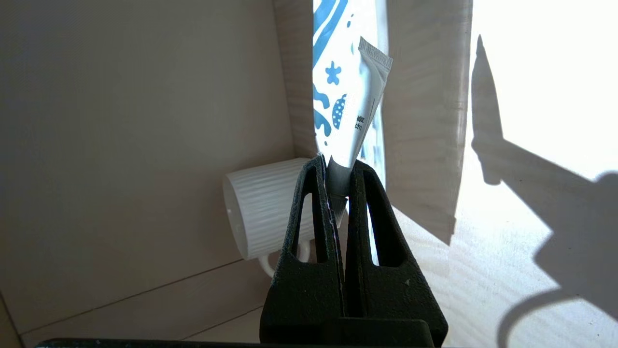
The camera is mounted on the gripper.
From the lens, the spot at pixel column 144, row 316 is about 36.7 cm away.
The range from the camera to the spot at pixel column 510, row 143 is 16.0 cm.
The spot at pixel column 438, row 262 is at a depth of 21.8 cm.
Relative to the camera, the spot at pixel column 493, row 151 sits at a depth of 16.8 cm.
